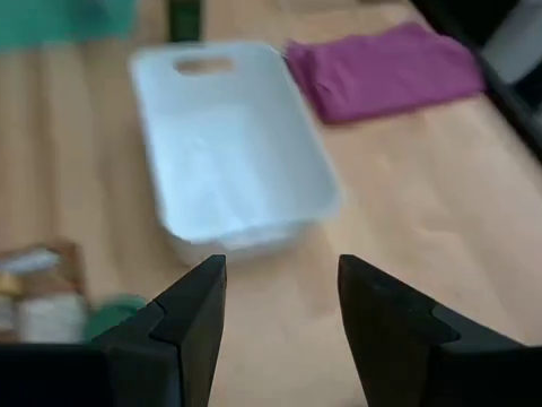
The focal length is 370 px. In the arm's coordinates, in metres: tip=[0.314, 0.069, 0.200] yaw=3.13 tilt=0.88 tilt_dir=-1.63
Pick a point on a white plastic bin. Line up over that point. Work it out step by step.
White plastic bin: at (243, 175)
Where the gripper would land: (244, 360)
Offset right in the picture: about -0.002 m
Offset up in the picture: about 0.176 m
Picture right, in the arm's axes = (cos(yaw), sin(yaw)) = (cos(3.13), sin(3.13)) = (-1.000, 0.012)
Picture up, in the arm's axes = (-sin(yaw), cos(yaw)) = (-0.012, -1.000)
Move = offset right * picture right + offset up * picture up = -0.002 * (-1.000, 0.012) + 0.176 * (-0.012, -1.000) = (0.000, -0.176) m
Target = tip + move = (0.314, 0.069) + (0.000, -0.176) = (0.314, -0.107) m
Distance to move = sqrt(0.000^2 + (-0.176)^2) = 0.176 m
Lined up to begin with (within 0.02 m)? 0.176 >= 0.02, so no
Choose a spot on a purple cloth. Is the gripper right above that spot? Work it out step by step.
Purple cloth: at (392, 72)
Where the gripper would land: (244, 360)
Offset right in the picture: about 0.187 m
Offset up in the picture: about 0.340 m
Picture right, in the arm's axes = (cos(yaw), sin(yaw)) = (cos(3.13), sin(3.13)) = (-1.000, 0.012)
Picture up, in the arm's axes = (-sin(yaw), cos(yaw)) = (-0.012, -1.000)
Move = offset right * picture right + offset up * picture up = 0.187 * (-1.000, 0.012) + 0.340 * (-0.012, -1.000) = (-0.191, -0.338) m
Target = tip + move = (0.314, 0.069) + (-0.191, -0.338) = (0.123, -0.269) m
Distance to move = sqrt((-0.191)^2 + (-0.338)^2) = 0.388 m
Lined up (within 0.02 m)? 0.388 >= 0.02, so no
